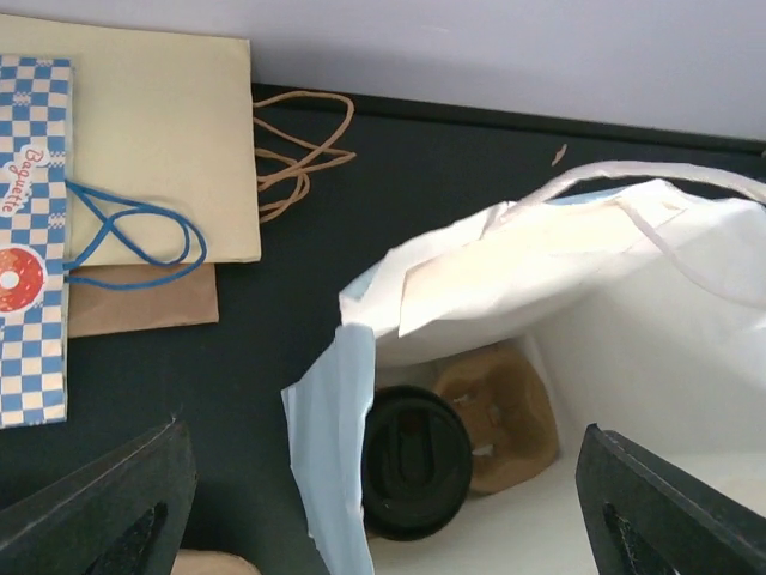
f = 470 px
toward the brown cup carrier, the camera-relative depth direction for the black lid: farther
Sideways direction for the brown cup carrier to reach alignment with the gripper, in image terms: left.
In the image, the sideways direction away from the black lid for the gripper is left.
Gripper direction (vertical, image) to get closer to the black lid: down.
